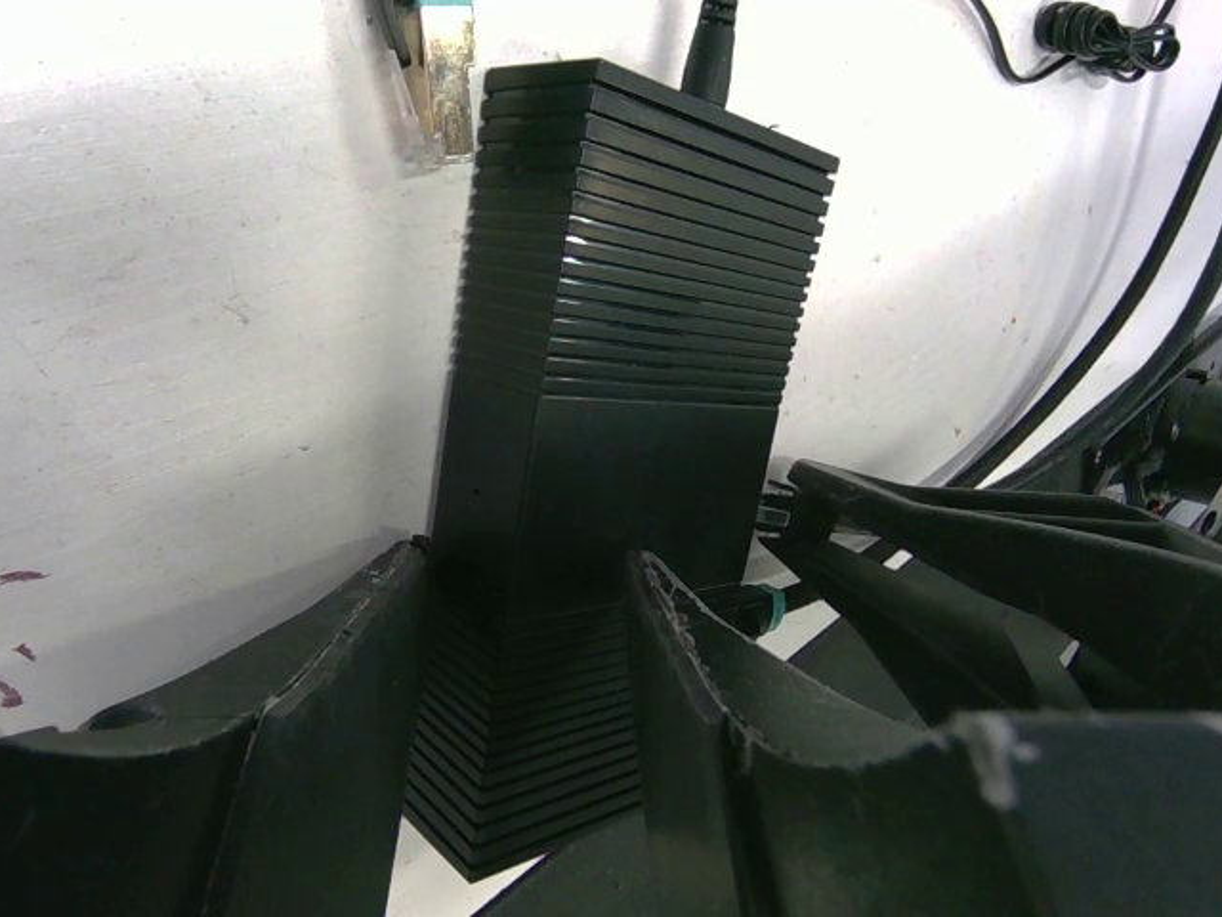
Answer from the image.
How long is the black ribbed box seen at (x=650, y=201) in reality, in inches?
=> 5.3 inches
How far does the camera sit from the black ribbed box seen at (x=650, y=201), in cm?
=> 13.3 centimetres
